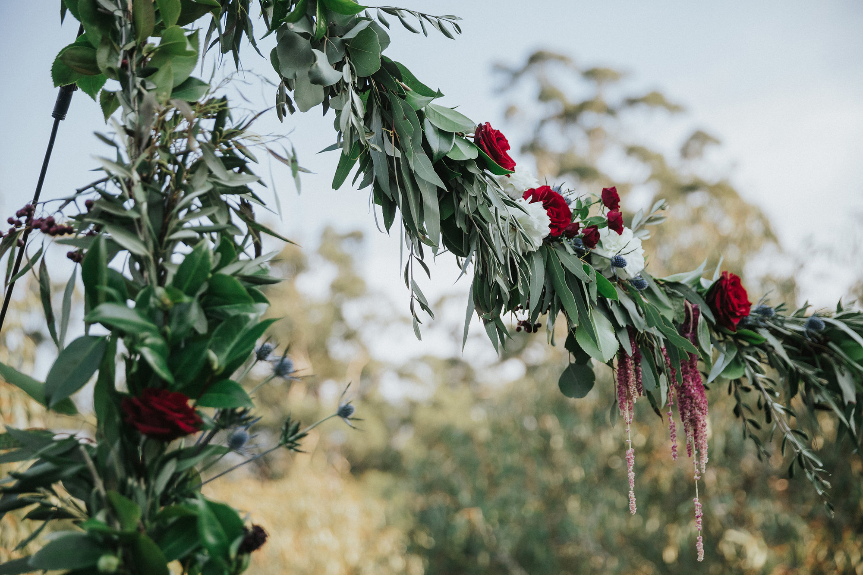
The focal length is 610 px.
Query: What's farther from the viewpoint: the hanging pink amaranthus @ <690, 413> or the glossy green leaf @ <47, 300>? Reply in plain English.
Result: I think the hanging pink amaranthus.
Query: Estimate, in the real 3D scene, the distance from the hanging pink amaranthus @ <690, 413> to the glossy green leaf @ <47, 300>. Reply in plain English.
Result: About 76.5 centimeters, straight-line.
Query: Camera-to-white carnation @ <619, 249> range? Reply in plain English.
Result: About 80.3 centimeters.
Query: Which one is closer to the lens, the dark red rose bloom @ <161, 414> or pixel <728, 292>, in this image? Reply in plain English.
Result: It looks like the dark red rose bloom @ <161, 414> is nearer.
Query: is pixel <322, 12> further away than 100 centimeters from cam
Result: no
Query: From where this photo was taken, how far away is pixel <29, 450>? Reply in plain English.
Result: 48.8 centimeters, roughly.
